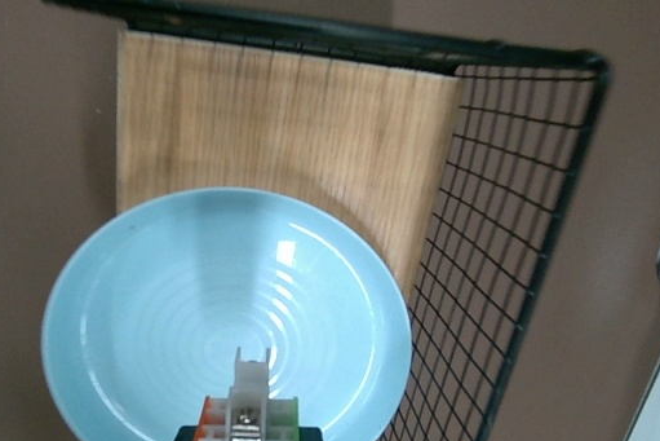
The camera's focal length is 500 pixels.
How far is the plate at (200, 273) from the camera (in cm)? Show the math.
Actual size: about 18.0 cm
Opposite edges: (43, 332), (409, 329)
Apparent size = sqrt((409 - 43)^2 + (332 - 329)^2) = 366 px
Distance from the camera = focal length * actual size / apparent size = 500 * 18.0 / 366 = 24.6 cm
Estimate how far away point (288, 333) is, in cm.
26.8
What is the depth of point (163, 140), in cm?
22.9
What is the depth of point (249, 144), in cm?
23.2
